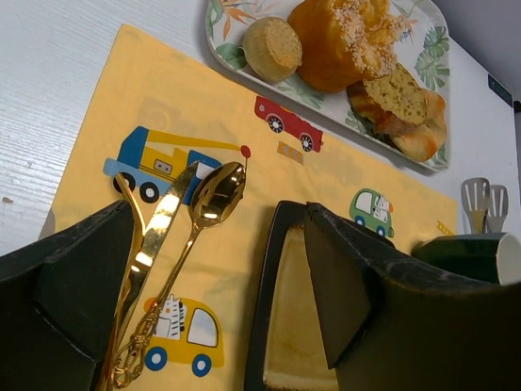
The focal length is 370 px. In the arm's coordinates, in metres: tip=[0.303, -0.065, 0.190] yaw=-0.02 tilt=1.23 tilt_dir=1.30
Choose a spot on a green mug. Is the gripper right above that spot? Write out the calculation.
Green mug: at (492, 258)
Going straight down, the gripper lands at: (98, 237)
Gap right in the image ≈ 0.400 m
Gap up in the image ≈ -0.013 m
Image right, in the arm's axes = (cos(yaw), sin(yaw)) = (cos(-0.02), sin(-0.02)) = (1.000, -0.020)
Image up, in the arm's axes = (-sin(yaw), cos(yaw)) = (0.020, 1.000)
Move = gap right × image right + gap up × image up = 0.400 × (1.000, -0.020) + (-0.013) × (0.020, 1.000) = (0.400, -0.021) m
Target = tip + move = (0.303, -0.065) + (0.400, -0.021) = (0.703, -0.086) m
Length of the move = √(0.400² + (-0.021)²) = 0.401 m
Lined up (within 0.02 m)? 0.401 ≥ 0.02, so no
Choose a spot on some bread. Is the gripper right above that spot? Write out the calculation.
Bread: at (345, 27)
Going straight down, the gripper lands at: (98, 237)
Gap right in the image ≈ 0.196 m
Gap up in the image ≈ 0.209 m
Image right, in the arm's axes = (cos(yaw), sin(yaw)) = (cos(-0.02), sin(-0.02)) = (1.000, -0.020)
Image up, in the arm's axes = (-sin(yaw), cos(yaw)) = (0.020, 1.000)
Move = gap right × image right + gap up × image up = 0.196 × (1.000, -0.020) + 0.209 × (0.020, 1.000) = (0.200, 0.205) m
Target = tip + move = (0.303, -0.065) + (0.200, 0.205) = (0.503, 0.140) m
Length of the move = √(0.200² + 0.205²) = 0.286 m
Lined up (within 0.02 m)? 0.286 ≥ 0.02, so no
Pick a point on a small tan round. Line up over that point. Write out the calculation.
Small tan round: at (271, 42)
Going straight down, the gripper lands at: (98, 237)
Gap right in the image ≈ 0.138 m
Gap up in the image ≈ 0.195 m
Image right, in the arm's axes = (cos(yaw), sin(yaw)) = (cos(-0.02), sin(-0.02)) = (1.000, -0.020)
Image up, in the arm's axes = (-sin(yaw), cos(yaw)) = (0.020, 1.000)
Move = gap right × image right + gap up × image up = 0.138 × (1.000, -0.020) + 0.195 × (0.020, 1.000) = (0.142, 0.192) m
Target = tip + move = (0.303, -0.065) + (0.142, 0.192) = (0.445, 0.127) m
Length of the move = √(0.142² + 0.192²) = 0.239 m
Lined up before moving (within 0.02 m)? 0.239 ≥ 0.02, so no
